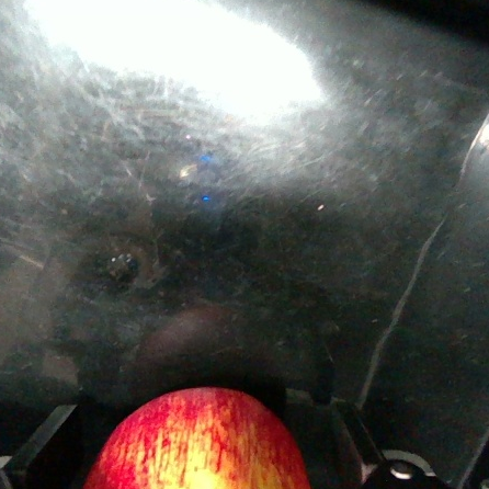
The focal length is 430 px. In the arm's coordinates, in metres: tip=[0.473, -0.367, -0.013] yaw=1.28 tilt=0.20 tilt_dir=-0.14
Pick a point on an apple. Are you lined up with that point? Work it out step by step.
Apple: at (200, 450)
Spot straight below the gripper: (209, 413)
Error right in the image ~ -0.001 m
Error up in the image ~ 0.020 m, ignoring height (the point only appears below the landing spot because of the viewpoint)
Image right, in the arm's axes = (cos(yaw), sin(yaw)) = (cos(1.28), sin(1.28)) = (0.287, 0.958)
Image up, in the arm's axes = (-sin(yaw), cos(yaw)) = (-0.958, 0.287)
Move = error right * image right + error up * image up = -0.001 * (0.287, 0.958) + 0.020 * (-0.958, 0.287) = (-0.019, 0.005) m
Goal = tip + move = (0.473, -0.367) + (-0.019, 0.005) = (0.454, -0.362) m
Length of the move = sqrt((-0.019)**2 + 0.005**2) = 0.01965 m
Lined up (within 0.02 m)? 0.01965 < 0.02, so yes
